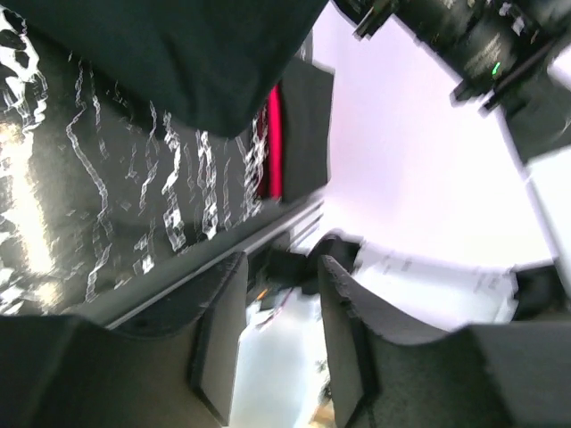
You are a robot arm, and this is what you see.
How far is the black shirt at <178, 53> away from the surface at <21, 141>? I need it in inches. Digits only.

4.9

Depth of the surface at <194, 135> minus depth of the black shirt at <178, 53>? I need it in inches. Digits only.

4.2

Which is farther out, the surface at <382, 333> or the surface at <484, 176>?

surface at <484, 176>

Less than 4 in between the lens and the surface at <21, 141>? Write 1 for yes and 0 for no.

0

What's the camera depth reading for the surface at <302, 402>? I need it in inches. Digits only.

32.9

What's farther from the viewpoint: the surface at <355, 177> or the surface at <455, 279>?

surface at <355, 177>

